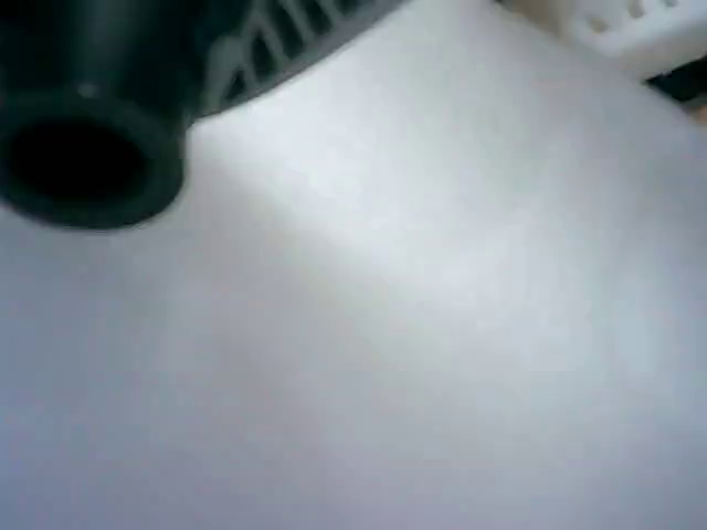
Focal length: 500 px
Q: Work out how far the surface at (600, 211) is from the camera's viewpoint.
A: Estimated at 13 centimeters.
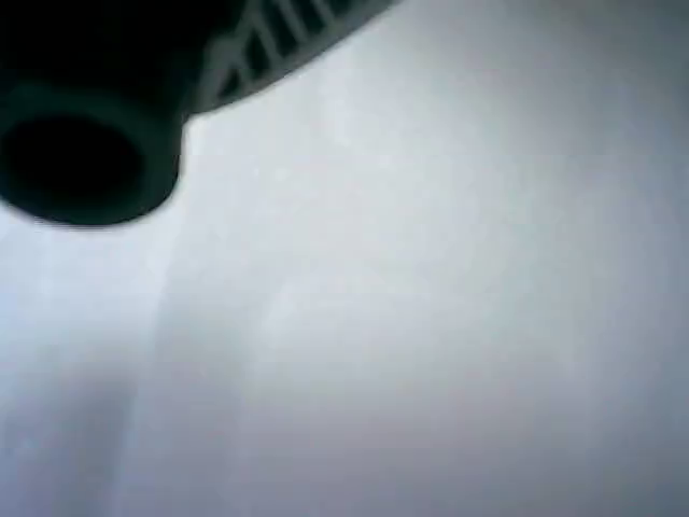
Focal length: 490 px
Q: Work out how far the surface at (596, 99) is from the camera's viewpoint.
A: Estimated at 17 centimeters.
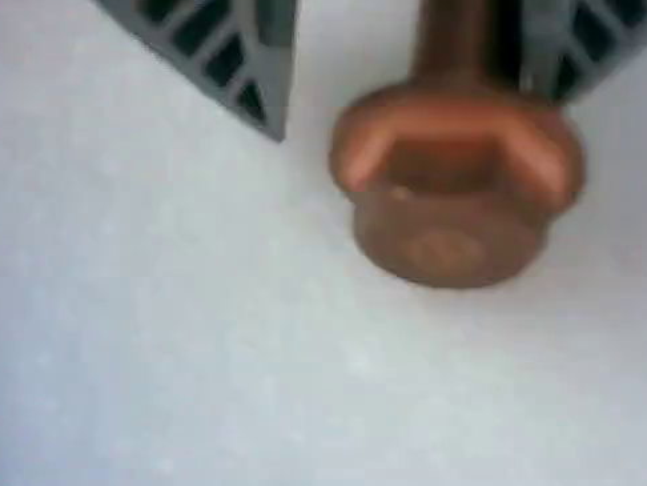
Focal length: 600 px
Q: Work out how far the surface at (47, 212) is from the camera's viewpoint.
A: Estimated at 13 centimeters.
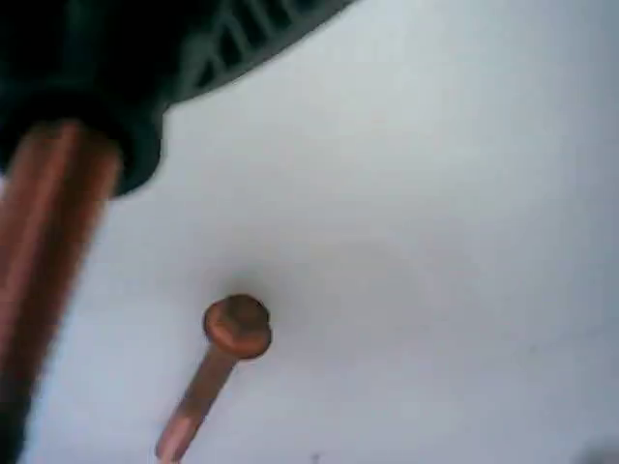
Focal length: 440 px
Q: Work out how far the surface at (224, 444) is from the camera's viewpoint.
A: Estimated at 21 centimeters.
